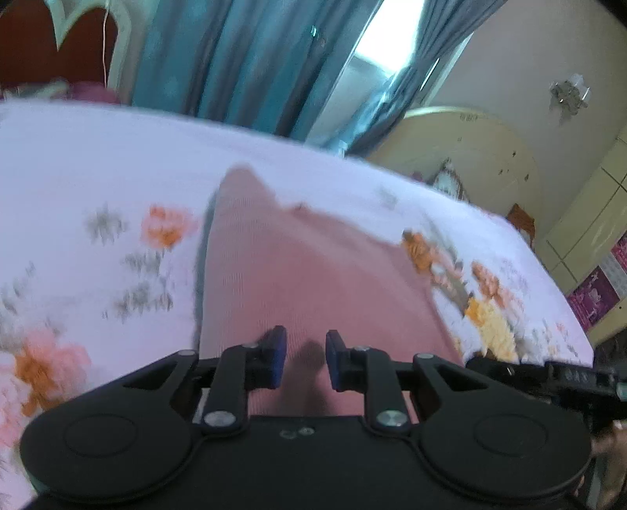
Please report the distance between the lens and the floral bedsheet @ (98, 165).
The camera is 0.271 m from the floral bedsheet @ (98, 165).
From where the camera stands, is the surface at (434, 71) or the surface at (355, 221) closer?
The closer one is the surface at (355, 221).
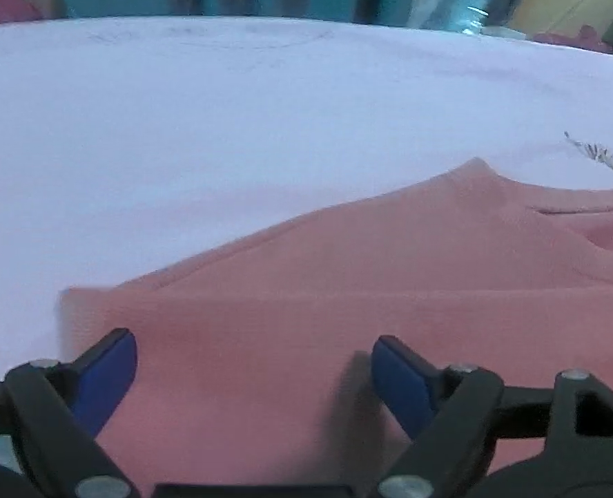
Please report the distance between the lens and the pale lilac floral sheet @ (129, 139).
The camera is 0.235 m from the pale lilac floral sheet @ (129, 139).
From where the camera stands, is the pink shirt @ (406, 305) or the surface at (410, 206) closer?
The closer one is the pink shirt @ (406, 305).
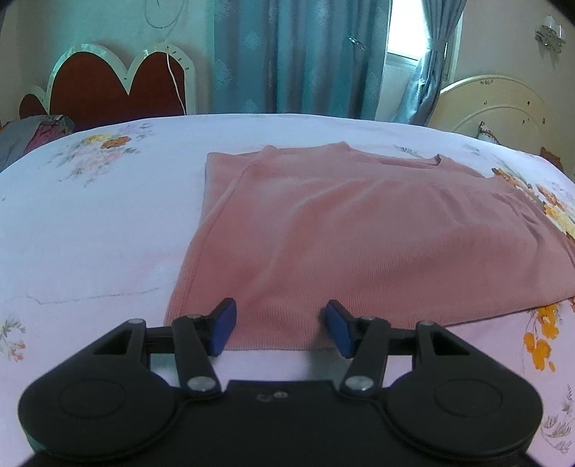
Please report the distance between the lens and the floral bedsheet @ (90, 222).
The camera is 0.209 m from the floral bedsheet @ (90, 222).
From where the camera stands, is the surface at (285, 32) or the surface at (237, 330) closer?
The closer one is the surface at (237, 330).
